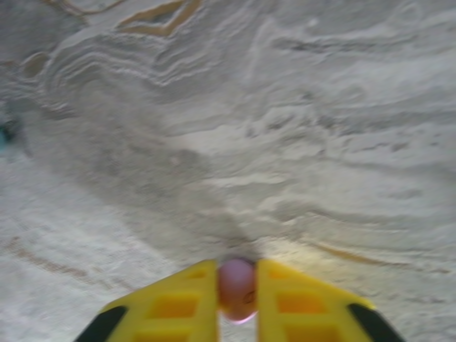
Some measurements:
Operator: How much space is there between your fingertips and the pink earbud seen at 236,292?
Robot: Distance is 8 mm.
